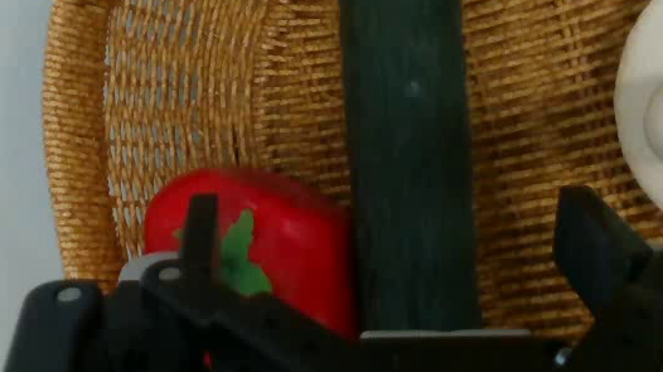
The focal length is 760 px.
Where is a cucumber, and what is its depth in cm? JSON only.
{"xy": [405, 77], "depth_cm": 22.4}
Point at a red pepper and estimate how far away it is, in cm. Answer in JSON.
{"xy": [286, 241], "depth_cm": 22.8}
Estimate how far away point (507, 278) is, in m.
0.246
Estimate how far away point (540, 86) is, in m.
0.244
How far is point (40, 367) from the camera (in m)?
0.110
